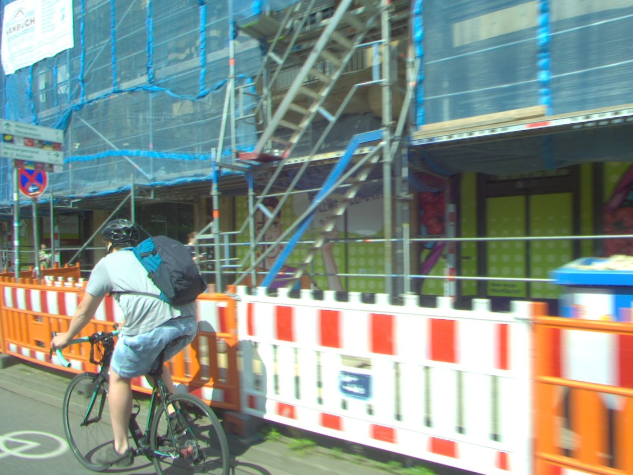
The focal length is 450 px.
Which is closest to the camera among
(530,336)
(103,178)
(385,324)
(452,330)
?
(530,336)

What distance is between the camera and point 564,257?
7134 millimetres

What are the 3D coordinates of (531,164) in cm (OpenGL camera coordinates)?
(262, 86, -528)

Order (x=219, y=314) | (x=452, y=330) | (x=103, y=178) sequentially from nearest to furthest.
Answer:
(x=219, y=314), (x=452, y=330), (x=103, y=178)

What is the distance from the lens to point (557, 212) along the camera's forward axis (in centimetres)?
722

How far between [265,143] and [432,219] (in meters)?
3.30

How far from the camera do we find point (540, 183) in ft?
23.9

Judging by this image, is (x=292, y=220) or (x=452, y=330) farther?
(x=292, y=220)

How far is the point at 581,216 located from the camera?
22.7 ft

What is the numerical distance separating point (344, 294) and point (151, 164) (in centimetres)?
454

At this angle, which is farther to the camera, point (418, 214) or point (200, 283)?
point (418, 214)

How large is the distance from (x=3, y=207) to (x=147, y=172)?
6585mm

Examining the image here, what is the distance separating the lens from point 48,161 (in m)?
7.30

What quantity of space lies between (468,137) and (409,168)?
93 centimetres

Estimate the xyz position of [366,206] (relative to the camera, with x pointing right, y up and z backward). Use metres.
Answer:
(0.99, 0.58, -8.79)

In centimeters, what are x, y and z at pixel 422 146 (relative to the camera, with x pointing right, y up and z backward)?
(133, 108, -549)

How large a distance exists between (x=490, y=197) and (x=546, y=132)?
309cm

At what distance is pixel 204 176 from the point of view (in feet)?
27.2

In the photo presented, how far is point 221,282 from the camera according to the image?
261 centimetres

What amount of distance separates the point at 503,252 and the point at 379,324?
8.37 ft

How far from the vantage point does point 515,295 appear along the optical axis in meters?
7.63

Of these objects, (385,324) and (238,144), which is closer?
(238,144)

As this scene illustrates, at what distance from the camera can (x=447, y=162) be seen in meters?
5.99
